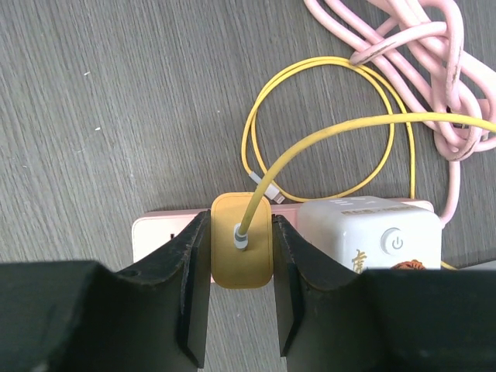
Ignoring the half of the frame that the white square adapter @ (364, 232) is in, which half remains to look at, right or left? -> Left
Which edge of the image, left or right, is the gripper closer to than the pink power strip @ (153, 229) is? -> Right
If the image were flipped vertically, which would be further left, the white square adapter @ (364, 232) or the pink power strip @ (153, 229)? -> The pink power strip
